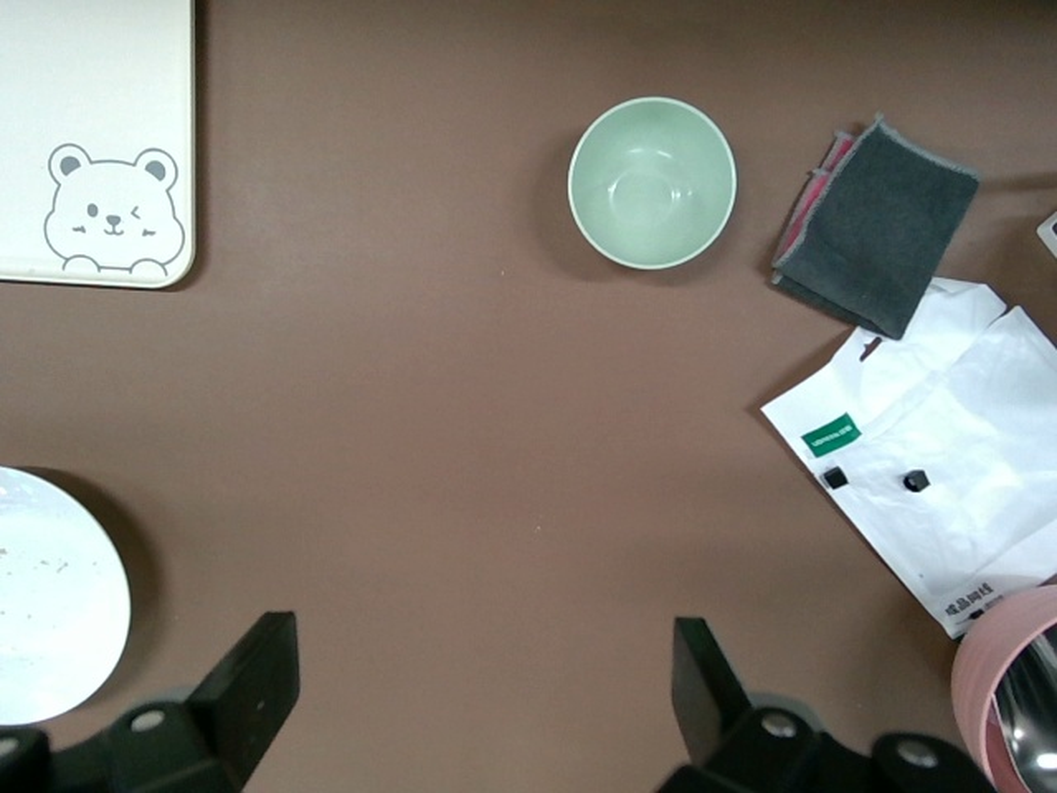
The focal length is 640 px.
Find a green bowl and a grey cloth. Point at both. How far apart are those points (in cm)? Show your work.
Green bowl: pixel (651, 169), depth ≈ 49.5 cm
Grey cloth: pixel (864, 256), depth ≈ 49.6 cm
Offset across the image ≈ 18.0 cm
Depth offset = 49.6 - 49.5 = 0.1 cm
Distance = √(offset across the image² + depth offset²) = √(18.0² + 0.1²) = 18.0 cm
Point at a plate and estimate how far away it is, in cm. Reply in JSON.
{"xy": [63, 585], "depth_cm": 54.9}
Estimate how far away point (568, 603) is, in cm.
55.2
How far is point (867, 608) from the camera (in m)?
0.547
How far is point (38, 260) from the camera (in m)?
0.522
